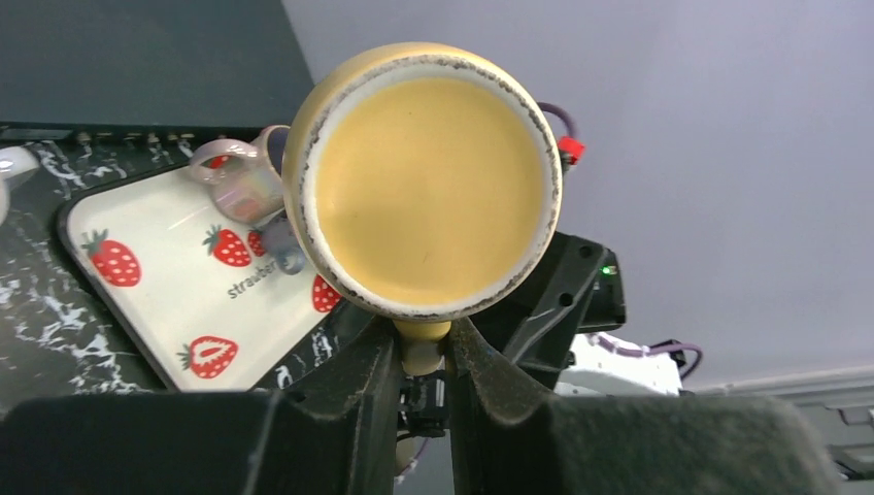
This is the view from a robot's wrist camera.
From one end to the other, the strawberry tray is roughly 10.4 inches.
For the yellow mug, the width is 2.2 inches.
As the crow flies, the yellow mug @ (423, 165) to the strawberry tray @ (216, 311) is 19.5 inches.
